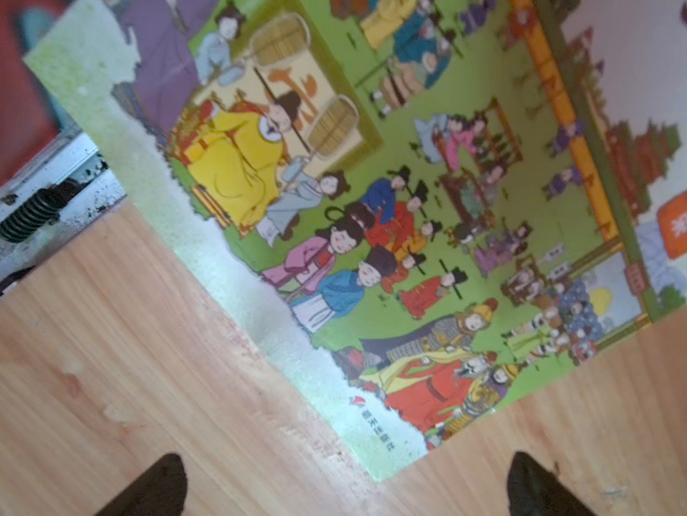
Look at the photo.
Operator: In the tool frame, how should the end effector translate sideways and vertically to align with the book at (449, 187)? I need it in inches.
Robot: Shift 1.5in right and 2.5in up.
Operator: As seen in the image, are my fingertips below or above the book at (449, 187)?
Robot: In the image, the fingertips are below the book at (449, 187).
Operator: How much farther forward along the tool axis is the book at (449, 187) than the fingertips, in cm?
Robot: Something like 5.3cm.
